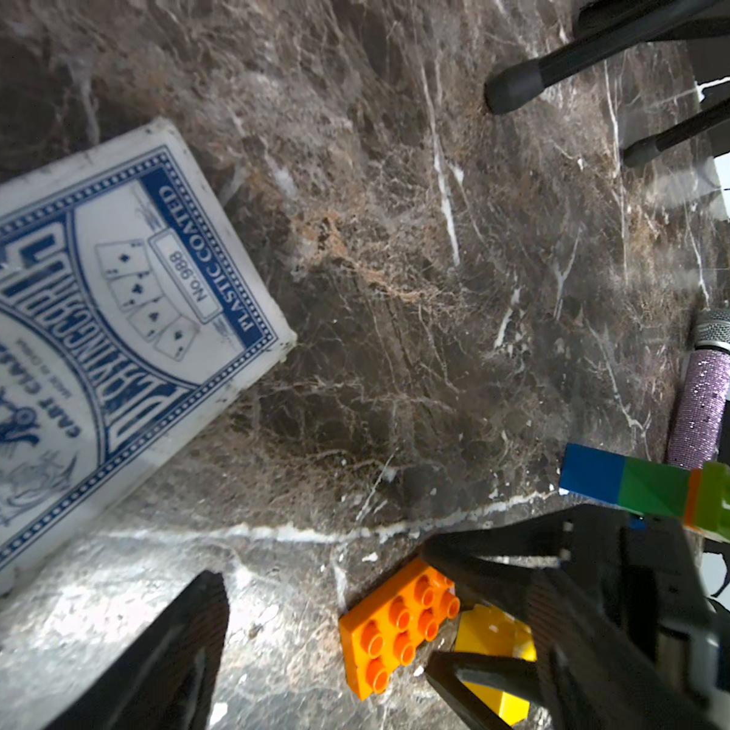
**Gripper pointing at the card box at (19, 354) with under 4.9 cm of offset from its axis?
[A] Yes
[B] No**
B

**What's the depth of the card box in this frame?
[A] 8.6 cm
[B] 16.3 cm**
A

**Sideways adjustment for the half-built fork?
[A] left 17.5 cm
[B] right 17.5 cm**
B

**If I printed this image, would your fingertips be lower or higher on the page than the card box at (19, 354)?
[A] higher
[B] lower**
B

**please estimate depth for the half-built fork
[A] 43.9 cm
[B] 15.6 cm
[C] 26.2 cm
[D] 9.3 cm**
C

